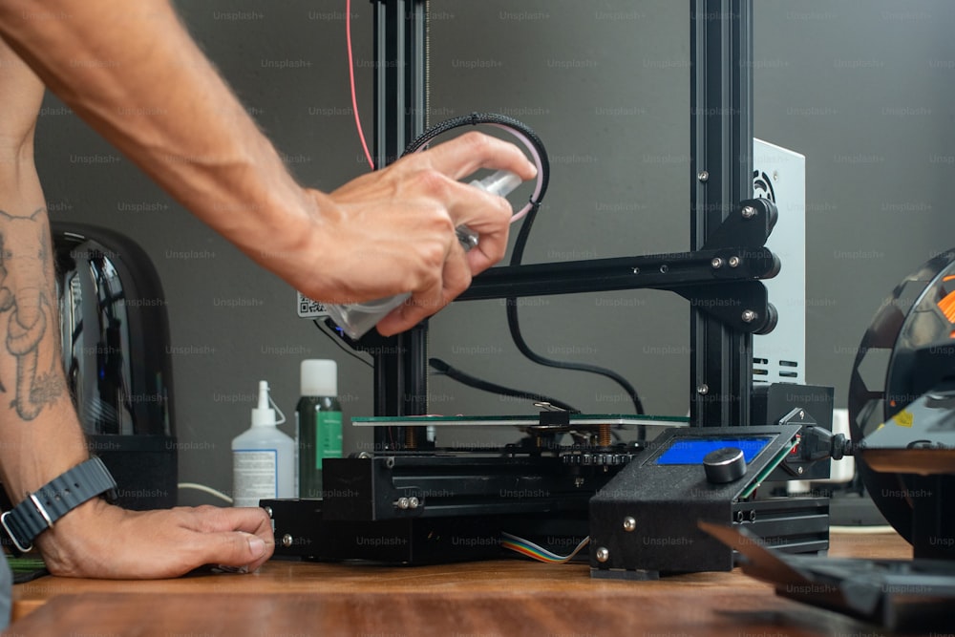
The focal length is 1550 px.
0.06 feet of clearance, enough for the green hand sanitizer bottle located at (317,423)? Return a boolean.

false

